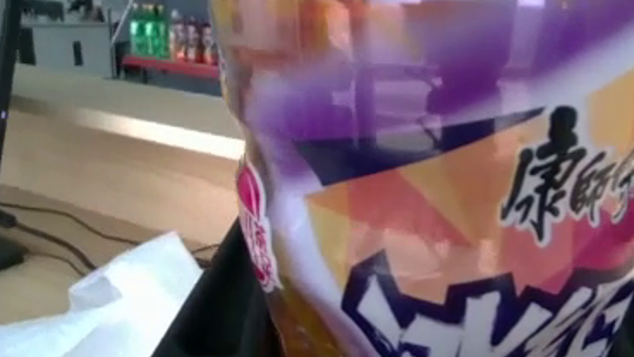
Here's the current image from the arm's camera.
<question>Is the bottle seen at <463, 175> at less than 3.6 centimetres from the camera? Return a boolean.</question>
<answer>false</answer>
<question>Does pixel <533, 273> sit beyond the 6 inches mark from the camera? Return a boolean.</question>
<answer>false</answer>
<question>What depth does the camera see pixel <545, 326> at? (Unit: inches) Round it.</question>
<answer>It's about 3 inches away.</answer>
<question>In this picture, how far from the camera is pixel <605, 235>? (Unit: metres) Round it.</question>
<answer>About 0.07 metres from the camera.</answer>
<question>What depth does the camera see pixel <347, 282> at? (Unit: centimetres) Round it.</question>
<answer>It's roughly 7 centimetres from the lens.</answer>
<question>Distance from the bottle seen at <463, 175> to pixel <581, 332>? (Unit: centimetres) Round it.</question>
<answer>Just about 3 centimetres.</answer>
